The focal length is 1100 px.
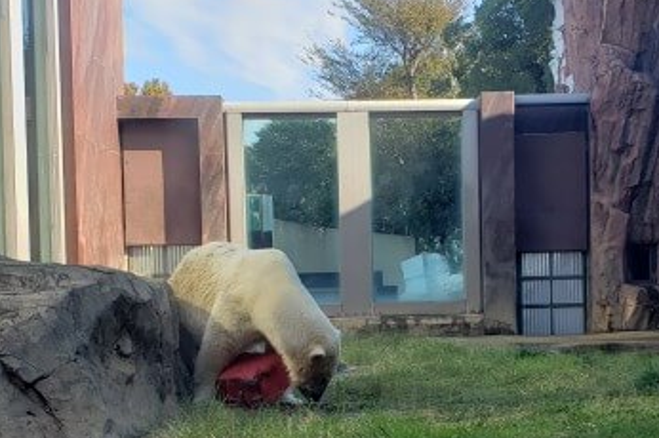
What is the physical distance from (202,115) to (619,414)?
17.4 meters

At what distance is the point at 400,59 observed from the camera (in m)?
46.2

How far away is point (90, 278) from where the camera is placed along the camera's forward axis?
7.57m

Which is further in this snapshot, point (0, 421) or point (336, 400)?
point (336, 400)

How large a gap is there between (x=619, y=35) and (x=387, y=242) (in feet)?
22.5

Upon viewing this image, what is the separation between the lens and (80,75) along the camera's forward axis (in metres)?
19.7

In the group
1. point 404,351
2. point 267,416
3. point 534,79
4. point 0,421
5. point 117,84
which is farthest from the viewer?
point 534,79

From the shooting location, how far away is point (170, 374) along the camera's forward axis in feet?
27.5

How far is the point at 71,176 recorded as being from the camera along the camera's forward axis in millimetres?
18834

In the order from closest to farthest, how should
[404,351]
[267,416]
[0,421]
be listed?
[0,421] → [267,416] → [404,351]

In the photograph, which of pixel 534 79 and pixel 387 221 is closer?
pixel 387 221

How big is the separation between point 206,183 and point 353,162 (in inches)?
130

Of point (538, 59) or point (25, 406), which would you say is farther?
point (538, 59)

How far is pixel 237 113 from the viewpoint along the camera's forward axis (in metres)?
24.5

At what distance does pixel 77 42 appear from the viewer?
19.5 meters

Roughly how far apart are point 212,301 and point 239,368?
0.78 metres

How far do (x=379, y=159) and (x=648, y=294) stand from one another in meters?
6.48

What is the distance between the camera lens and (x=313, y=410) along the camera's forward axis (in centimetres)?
840

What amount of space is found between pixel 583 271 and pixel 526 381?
49.6 feet

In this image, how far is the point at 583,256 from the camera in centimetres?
2502

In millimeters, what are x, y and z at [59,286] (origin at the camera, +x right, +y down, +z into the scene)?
(-1807, 452, 7287)

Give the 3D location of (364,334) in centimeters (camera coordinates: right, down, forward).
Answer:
(66, 218, 2079)

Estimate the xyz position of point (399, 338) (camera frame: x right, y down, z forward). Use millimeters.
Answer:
(1134, 1950, 18027)
